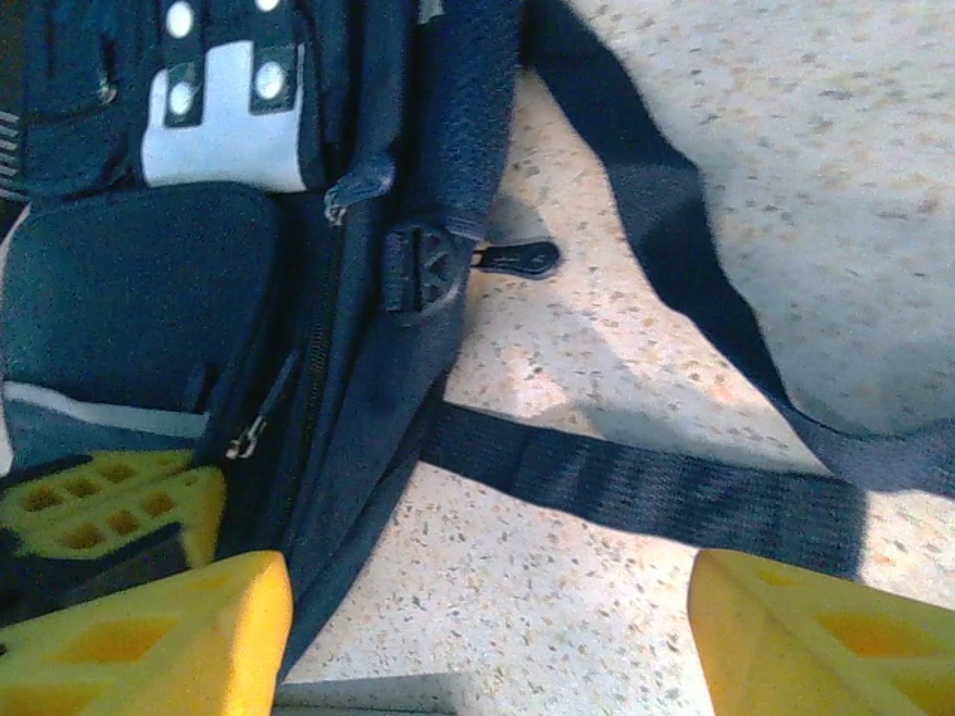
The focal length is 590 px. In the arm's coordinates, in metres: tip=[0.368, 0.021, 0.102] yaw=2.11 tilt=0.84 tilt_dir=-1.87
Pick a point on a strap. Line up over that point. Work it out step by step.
Strap: at (643, 476)
Spot straight below the gripper: (676, 518)
Gap right in the picture: about -0.009 m
Gap up in the picture: about 0.011 m
Picture right, in the arm's axes = (cos(yaw), sin(yaw)) = (cos(2.11), sin(2.11)) = (-0.513, 0.858)
Picture up, in the arm's axes = (-sin(yaw), cos(yaw)) = (-0.858, -0.513)
Move = gap right * picture right + gap up * picture up = -0.009 * (-0.513, 0.858) + 0.011 * (-0.858, -0.513) = (-0.005, -0.013) m
New position = tip + move = (0.368, 0.021) + (-0.005, -0.013) = (0.363, 0.008) m
Length of the move = sqrt((-0.005)^2 + (-0.013)^2) = 0.014 m
Lined up before the move (within 0.02 m)? 0.014 < 0.02, so yes
